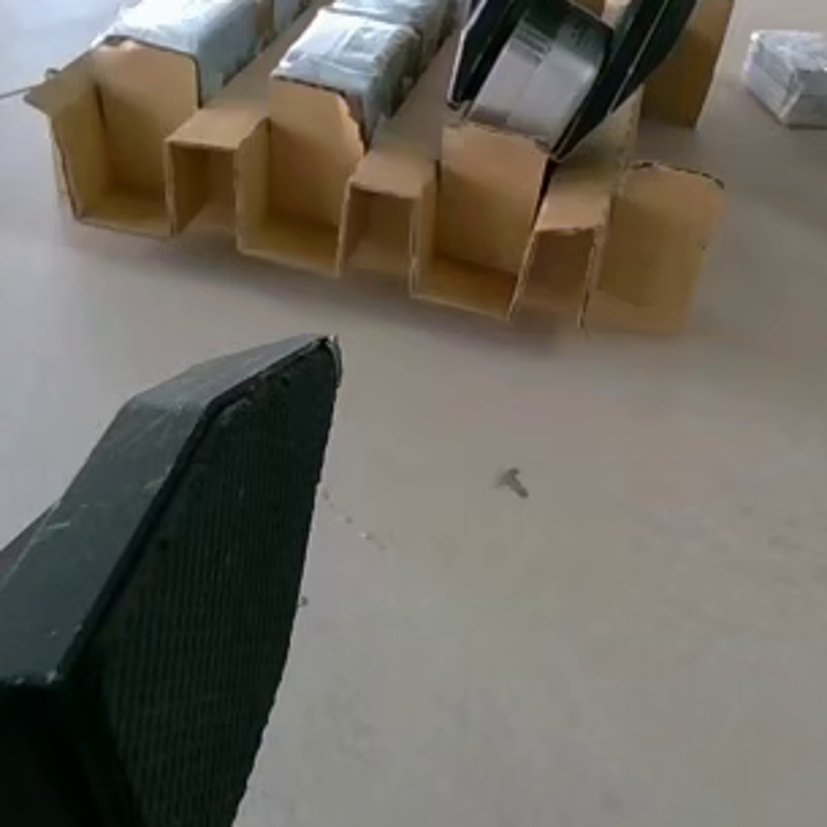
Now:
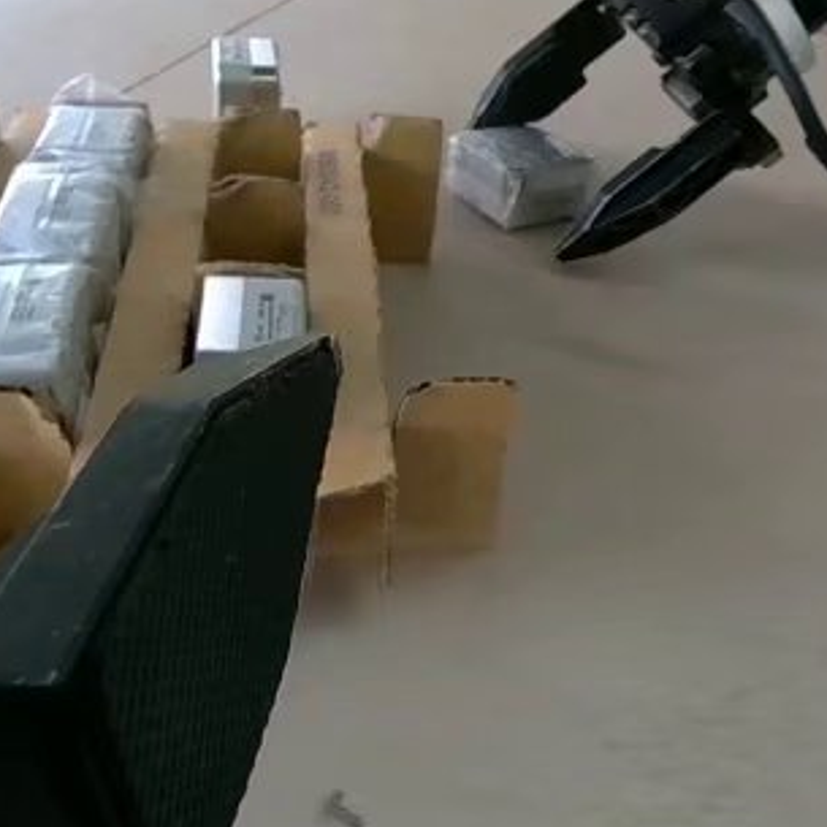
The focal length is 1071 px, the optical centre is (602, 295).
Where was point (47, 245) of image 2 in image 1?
[385, 8]
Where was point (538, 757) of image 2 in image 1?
[672, 491]
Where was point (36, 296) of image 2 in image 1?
[368, 38]
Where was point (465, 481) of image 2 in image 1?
[673, 267]
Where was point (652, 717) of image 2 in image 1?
[783, 497]
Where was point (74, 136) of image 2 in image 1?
out of view
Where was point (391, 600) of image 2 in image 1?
[587, 351]
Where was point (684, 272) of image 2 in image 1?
out of view
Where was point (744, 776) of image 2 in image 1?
out of view
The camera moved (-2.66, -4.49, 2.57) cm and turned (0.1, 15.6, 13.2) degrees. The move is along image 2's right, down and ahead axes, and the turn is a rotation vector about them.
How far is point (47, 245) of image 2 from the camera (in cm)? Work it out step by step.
Same point in image 1: (385, 8)
Lens distortion: too large to triangulate
Depth: about 25.0 cm
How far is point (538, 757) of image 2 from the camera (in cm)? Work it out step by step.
Same point in image 1: (672, 491)
Lens distortion: small
With the camera's turn undone = (672, 491) rotated by (-0.1, -15.6, -13.2) degrees = (424, 508)
Shift in y = 508 - 757 = -249 px
Pixels from centre = 508 - 295 = 213 px
Depth = (focal length * move down - pixels from centre * move ahead) / shift = (1071 * (-4.49) - 213 * 2.57) / (-249) = (-4808.79 - 547.41) / (-249) = -5356.2 / (-249) = 21.5 cm
